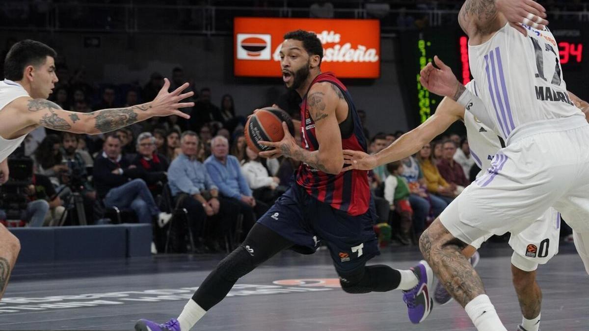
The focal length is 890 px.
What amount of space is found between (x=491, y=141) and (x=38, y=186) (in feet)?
25.0

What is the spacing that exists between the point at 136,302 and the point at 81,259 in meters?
4.50

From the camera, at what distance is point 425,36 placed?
18312 millimetres

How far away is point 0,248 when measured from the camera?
202 inches

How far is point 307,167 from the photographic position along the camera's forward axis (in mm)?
5832

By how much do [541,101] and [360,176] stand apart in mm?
1591

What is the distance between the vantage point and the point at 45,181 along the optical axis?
11984mm

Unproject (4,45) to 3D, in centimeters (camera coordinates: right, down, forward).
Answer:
(-599, -247, 1827)

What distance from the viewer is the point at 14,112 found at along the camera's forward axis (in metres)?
5.18

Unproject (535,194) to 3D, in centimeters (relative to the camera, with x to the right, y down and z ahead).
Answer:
(121, 15, 444)

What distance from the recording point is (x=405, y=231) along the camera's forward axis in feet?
48.9

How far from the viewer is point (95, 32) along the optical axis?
18.9 metres

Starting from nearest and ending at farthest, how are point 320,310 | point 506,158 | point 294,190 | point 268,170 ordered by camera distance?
point 506,158, point 294,190, point 320,310, point 268,170

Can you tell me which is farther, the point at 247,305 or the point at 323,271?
the point at 323,271

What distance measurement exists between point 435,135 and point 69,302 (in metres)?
3.78

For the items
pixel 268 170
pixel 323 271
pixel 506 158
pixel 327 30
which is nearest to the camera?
pixel 506 158

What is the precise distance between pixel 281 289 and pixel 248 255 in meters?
3.29

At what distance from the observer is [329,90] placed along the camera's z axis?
18.2 feet

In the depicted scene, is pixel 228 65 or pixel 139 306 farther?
pixel 228 65

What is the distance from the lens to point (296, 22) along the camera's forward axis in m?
19.8

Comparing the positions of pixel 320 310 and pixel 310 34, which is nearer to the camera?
pixel 310 34

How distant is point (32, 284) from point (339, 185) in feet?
15.9

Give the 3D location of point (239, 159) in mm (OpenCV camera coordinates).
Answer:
(-856, -92, 13852)
